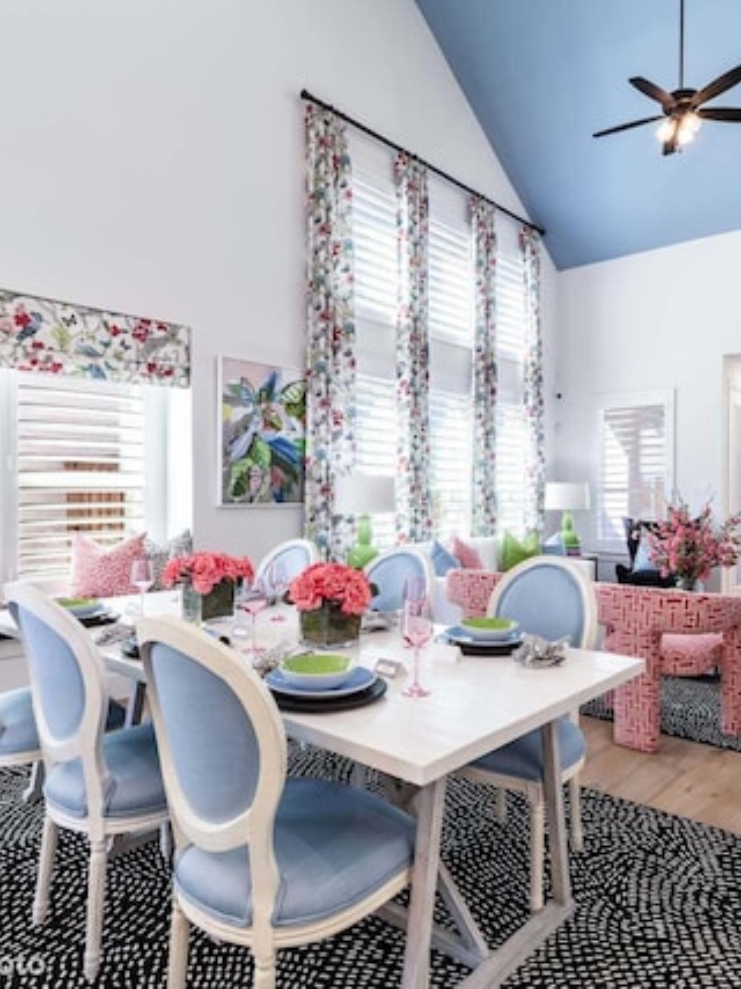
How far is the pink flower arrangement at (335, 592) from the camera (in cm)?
194.0
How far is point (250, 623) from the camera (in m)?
2.366
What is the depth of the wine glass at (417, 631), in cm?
168.4
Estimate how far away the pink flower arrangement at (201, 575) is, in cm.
231.2
